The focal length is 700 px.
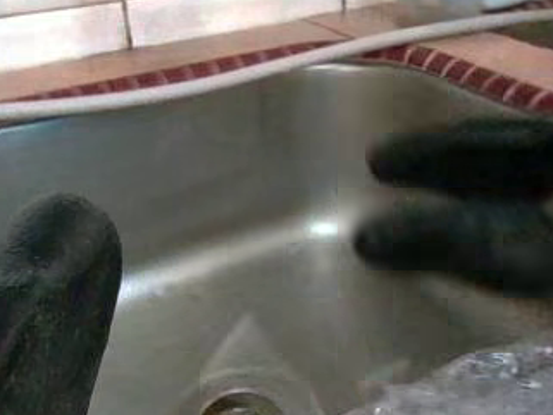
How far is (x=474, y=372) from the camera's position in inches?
6.44

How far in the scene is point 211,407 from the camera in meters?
0.412

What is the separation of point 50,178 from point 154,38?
5.93 inches

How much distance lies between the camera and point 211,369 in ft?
1.427

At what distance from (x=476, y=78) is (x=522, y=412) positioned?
327 millimetres

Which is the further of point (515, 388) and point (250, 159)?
point (250, 159)

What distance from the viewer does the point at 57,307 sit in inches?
3.05

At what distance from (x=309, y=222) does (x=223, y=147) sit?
9.7 cm

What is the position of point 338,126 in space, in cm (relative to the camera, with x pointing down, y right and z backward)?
(-5.9, 4.5, -50.7)

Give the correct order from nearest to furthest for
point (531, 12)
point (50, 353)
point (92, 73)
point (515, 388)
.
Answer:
point (50, 353) < point (515, 388) < point (92, 73) < point (531, 12)

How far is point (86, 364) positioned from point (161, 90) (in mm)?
370

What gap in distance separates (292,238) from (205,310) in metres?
0.094

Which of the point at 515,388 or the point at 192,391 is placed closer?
the point at 515,388

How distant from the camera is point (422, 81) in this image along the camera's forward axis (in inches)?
18.68

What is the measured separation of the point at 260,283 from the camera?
50.2 cm

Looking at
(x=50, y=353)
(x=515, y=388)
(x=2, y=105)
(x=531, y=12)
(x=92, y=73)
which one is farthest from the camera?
(x=531, y=12)

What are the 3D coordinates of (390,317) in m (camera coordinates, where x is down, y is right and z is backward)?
(0.076, 0.078, -0.474)

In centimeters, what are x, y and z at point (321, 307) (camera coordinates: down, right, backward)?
(7.0, 3.1, -48.3)

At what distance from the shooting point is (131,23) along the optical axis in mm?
512

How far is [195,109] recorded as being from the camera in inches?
18.20

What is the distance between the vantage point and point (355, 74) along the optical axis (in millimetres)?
494

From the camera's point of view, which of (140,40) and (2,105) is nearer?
(2,105)
